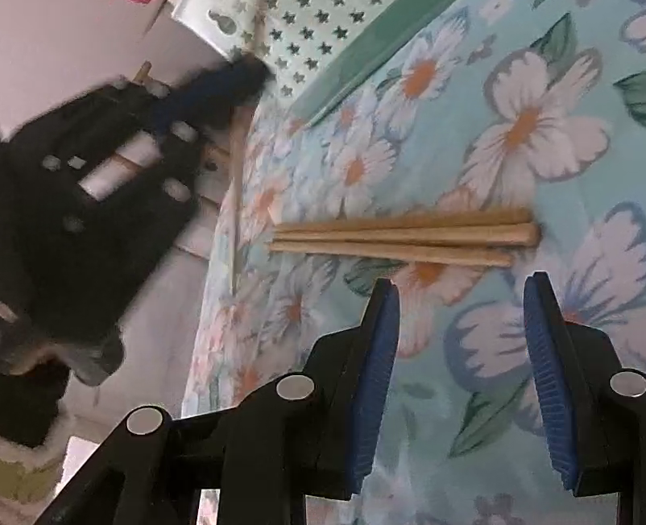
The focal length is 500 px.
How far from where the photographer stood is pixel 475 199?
173 millimetres

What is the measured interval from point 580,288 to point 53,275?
0.184 meters

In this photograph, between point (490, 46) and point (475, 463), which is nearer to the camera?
point (475, 463)

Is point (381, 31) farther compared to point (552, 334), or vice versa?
point (381, 31)

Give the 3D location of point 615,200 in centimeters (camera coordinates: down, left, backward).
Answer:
(-1.6, -8.2, -12.2)

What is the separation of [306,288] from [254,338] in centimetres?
6.0

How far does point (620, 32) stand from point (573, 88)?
27 millimetres

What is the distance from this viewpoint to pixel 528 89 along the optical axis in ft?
0.539

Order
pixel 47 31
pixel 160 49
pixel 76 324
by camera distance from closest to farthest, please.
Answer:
pixel 76 324, pixel 47 31, pixel 160 49

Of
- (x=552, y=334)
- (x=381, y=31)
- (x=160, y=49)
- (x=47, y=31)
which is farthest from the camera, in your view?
(x=160, y=49)

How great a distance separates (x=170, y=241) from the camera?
0.604ft

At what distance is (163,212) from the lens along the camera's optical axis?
7.33 inches

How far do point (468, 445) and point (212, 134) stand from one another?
158 millimetres

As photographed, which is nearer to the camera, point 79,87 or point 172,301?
point 79,87

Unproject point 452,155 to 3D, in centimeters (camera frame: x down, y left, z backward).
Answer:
(-4.4, -5.2, -19.3)

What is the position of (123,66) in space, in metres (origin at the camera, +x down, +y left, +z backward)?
(-0.693, 0.814, -1.707)

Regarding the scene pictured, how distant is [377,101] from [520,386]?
0.188m

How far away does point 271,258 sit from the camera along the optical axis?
0.332 meters

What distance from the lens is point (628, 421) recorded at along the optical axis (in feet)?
0.208

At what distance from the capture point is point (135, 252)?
0.180m

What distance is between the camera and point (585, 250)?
0.417ft

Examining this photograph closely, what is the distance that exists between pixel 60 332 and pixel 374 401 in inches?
5.51

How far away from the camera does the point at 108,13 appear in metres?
1.686
